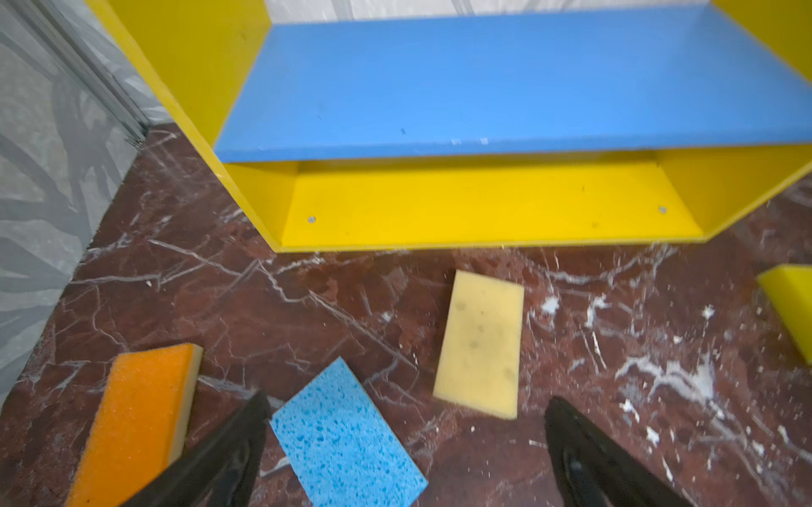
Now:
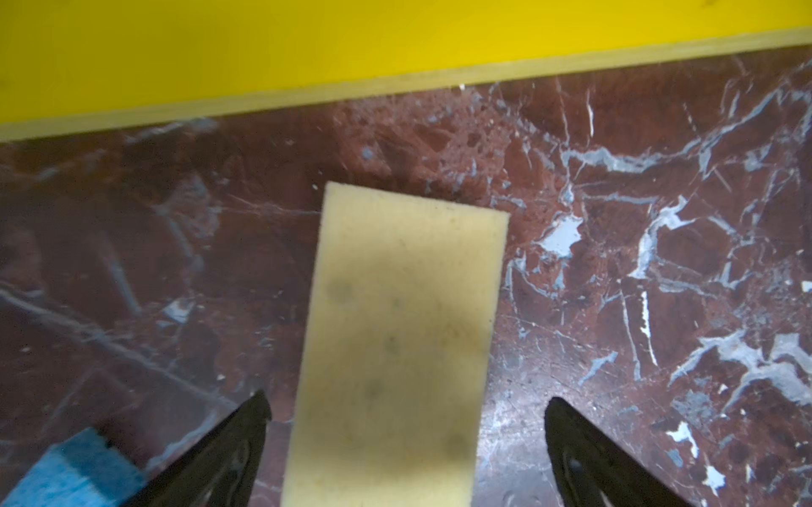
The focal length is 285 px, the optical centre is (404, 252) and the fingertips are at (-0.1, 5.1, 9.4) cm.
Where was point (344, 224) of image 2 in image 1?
[462, 283]
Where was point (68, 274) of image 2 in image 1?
[346, 297]
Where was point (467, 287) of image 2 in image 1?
[510, 310]
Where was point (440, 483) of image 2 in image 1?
[502, 389]
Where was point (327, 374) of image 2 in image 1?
[456, 335]
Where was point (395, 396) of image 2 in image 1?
[483, 348]
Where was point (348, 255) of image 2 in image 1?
[463, 294]
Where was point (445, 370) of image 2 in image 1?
[502, 340]
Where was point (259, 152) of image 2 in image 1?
[424, 262]
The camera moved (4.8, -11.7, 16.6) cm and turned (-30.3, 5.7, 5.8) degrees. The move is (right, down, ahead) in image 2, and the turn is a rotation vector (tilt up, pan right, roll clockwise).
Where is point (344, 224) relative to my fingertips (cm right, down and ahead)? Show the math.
Same point in image 1: (462, 283)
Lens distortion: small
Without the rotation = (462, 283) rotated by (30.3, -5.7, -5.8) degrees = (431, 120)
Disparity in y = 120 - 224 = -104 px
Pixels from centre = 120 - 252 = -132 px
Depth = (focal length * move down - pixels from centre * move ahead) / disparity = (285 * (-11.7) - (-132) * 16.6) / (-104) = (-3334.5 - (-2191.2)) / (-104) = -1143.3 / (-104) = 11.0 cm
Right of the camera = (x - centre x) * depth / focal length = (344 - 404) * 11.0 / 285 = -2.3 cm
Down from the camera = (y - centre y) * depth / focal length = (224 - 252) * 11.0 / 285 = -1.1 cm
From the fingertips = (right, down, depth) - fingertips = (-2.3, -1.1, 11.0) - (-0.1, 5.1, 9.4) = (-2.2, -6.2, 1.6) cm
Between the fingers? no
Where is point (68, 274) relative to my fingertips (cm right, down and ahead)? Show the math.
Same point in image 1: (346, 297)
Lens distortion: small
Without the rotation = (346, 297) rotated by (30.3, -5.7, -5.8) degrees = (308, 148)
Disparity in x = 308 - 68 = 240 px
Pixels from centre = 308 - 404 = -96 px
Depth = (focal length * move right - pixels from centre * move ahead) / disparity = (285 * 4.8 - (-96) * 16.6) / 240 = (1368 - (-1593.6)) / 240 = 2961.6 / 240 = 12.3 cm
Right of the camera = (x - centre x) * depth / focal length = (68 - 404) * 12.3 / 285 = -14.5 cm
Down from the camera = (y - centre y) * depth / focal length = (274 - 252) * 12.3 / 285 = 0.9 cm
From the fingertips = (right, down, depth) - fingertips = (-14.5, 0.9, 12.3) - (-0.1, 5.1, 9.4) = (-14.4, -4.2, 2.9) cm
Between the fingers? no
